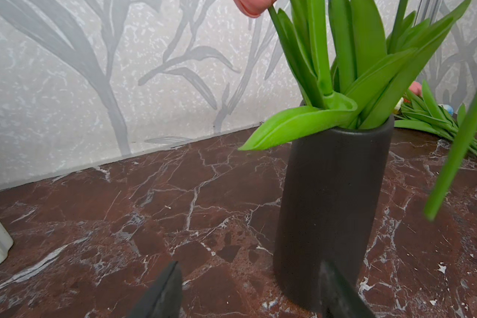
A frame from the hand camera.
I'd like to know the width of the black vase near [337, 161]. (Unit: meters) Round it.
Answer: 0.08 m
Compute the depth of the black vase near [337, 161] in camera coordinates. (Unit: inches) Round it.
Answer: 7 in
